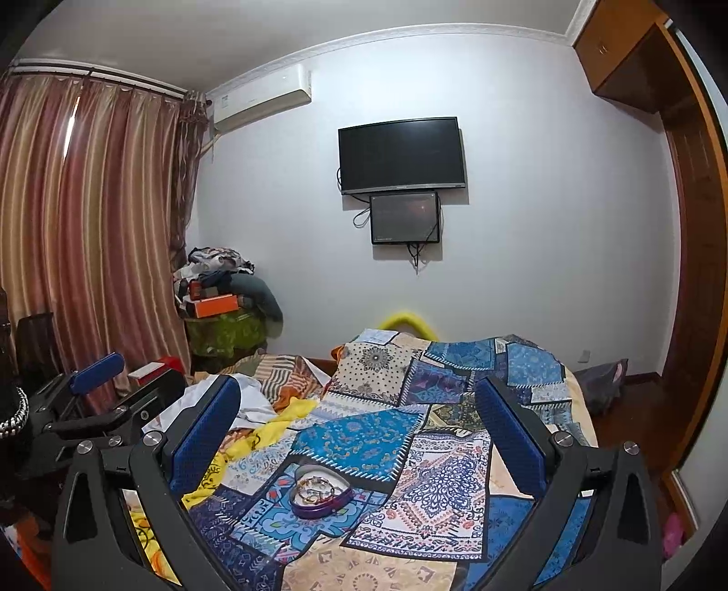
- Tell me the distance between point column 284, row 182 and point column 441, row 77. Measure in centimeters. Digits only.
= 129.8
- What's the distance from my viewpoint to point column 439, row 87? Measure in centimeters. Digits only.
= 133.1
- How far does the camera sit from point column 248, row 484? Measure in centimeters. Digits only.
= 43.2
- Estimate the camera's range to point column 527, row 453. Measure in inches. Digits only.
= 2.8
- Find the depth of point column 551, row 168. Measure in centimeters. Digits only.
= 123.2
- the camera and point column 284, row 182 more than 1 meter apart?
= Yes.
